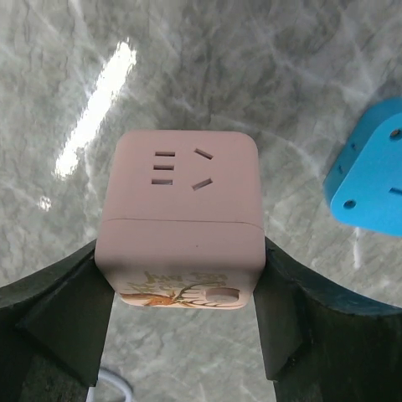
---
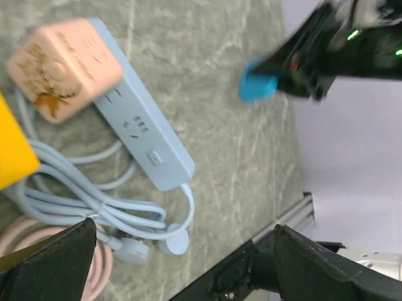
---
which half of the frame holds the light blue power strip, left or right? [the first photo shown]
right
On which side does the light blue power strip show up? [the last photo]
left
